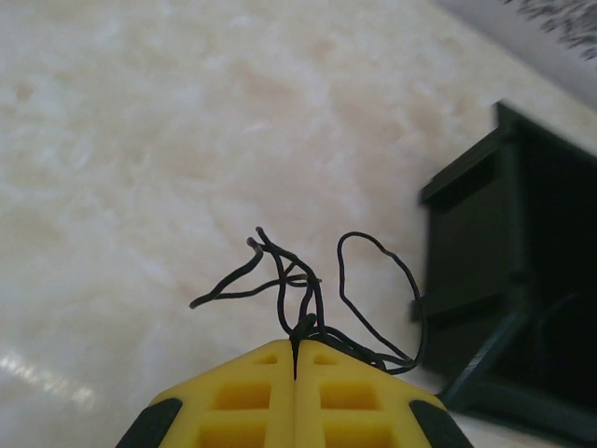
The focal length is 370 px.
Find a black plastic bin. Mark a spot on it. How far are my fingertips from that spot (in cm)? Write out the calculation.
Where the fingertips would meet: at (295, 361), depth ≈ 9.4 cm
Black plastic bin: at (510, 298), depth ≈ 16.3 cm
Forward = object depth − fingertip depth = 16.3 − 9.4 = 6.9 cm
Right of the fingertips ≈ 9.7 cm
Down from the fingertips ≈ -0.2 cm
Distance = √(forward² + right² + down²) = √(6.9² + 9.7² + (-0.2)²) = 11.9 cm
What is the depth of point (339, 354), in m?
0.083
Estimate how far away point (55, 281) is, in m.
0.170
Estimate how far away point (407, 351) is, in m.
0.220
